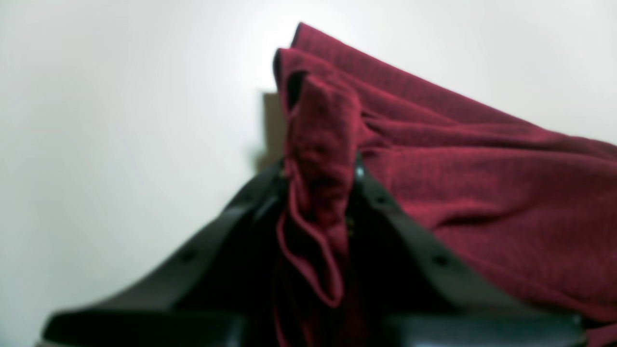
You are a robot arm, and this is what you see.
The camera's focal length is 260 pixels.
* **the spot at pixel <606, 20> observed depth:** 0.19 metres
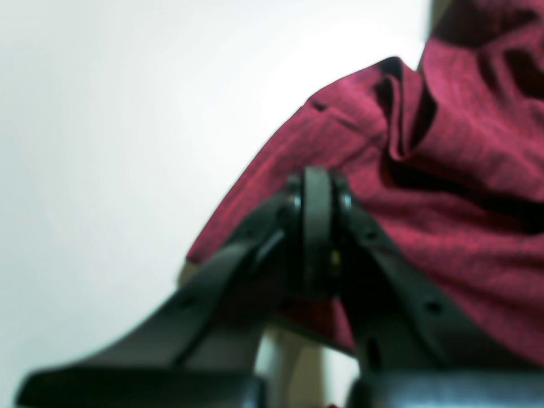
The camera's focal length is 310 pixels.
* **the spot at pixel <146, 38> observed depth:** 0.16 metres
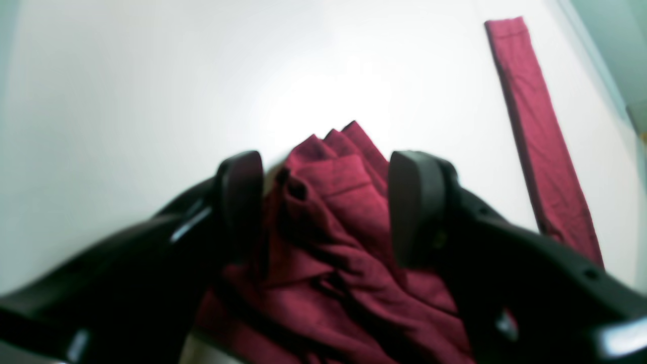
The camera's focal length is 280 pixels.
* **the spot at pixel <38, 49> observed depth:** 0.13 metres
